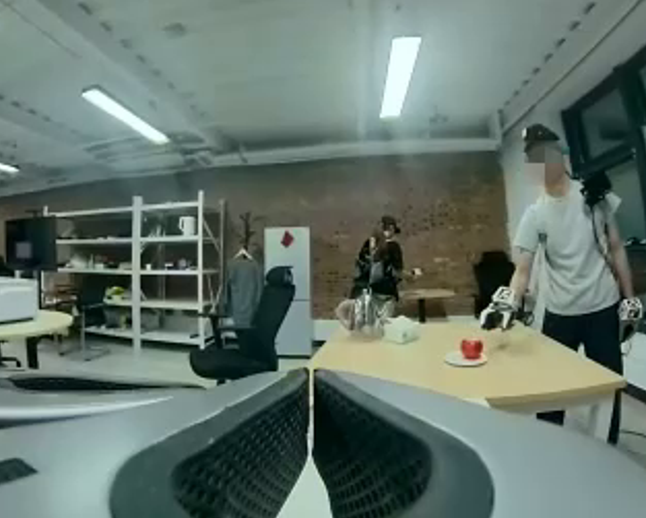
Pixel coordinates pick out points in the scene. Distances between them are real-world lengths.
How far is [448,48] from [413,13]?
56.8cm

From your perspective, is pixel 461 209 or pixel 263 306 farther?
pixel 461 209

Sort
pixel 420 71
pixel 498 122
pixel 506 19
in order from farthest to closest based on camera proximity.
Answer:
1. pixel 498 122
2. pixel 420 71
3. pixel 506 19

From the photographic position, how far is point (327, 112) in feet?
11.15

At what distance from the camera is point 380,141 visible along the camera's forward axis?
3.57m

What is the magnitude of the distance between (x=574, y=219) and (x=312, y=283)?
3.14 m

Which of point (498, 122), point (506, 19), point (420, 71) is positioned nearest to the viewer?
point (506, 19)

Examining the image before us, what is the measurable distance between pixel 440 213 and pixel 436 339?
9.132 ft

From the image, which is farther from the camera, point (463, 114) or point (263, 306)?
point (463, 114)

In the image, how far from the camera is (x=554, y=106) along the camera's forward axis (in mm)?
2566

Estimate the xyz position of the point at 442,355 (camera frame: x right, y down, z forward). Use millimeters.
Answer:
(455, 376, 1149)

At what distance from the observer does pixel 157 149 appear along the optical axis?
3656mm

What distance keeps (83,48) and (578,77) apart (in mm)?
4054

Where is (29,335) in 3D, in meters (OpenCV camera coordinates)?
(-1.634, 0.479, 1.355)

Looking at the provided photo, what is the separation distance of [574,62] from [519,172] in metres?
1.56

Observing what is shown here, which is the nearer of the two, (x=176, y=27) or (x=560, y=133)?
(x=176, y=27)

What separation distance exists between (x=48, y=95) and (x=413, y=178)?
4.43 metres

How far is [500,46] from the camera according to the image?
2.10 metres

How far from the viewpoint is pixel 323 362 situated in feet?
3.76

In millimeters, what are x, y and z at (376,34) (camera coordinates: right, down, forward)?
(433, -1734, 2043)

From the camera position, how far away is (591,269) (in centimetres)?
117.6

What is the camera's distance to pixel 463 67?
246.1 cm

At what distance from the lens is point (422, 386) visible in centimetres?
87.9
